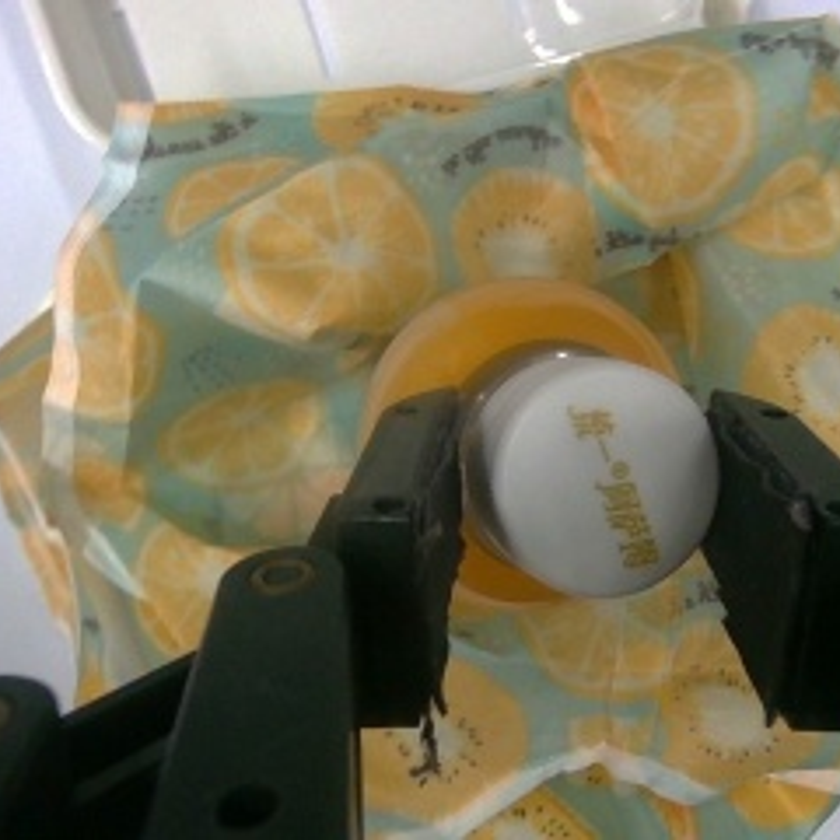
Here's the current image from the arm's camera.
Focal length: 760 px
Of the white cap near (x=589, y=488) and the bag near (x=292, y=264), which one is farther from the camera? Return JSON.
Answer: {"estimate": "bag"}
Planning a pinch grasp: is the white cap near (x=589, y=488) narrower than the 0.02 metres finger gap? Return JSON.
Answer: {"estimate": false}
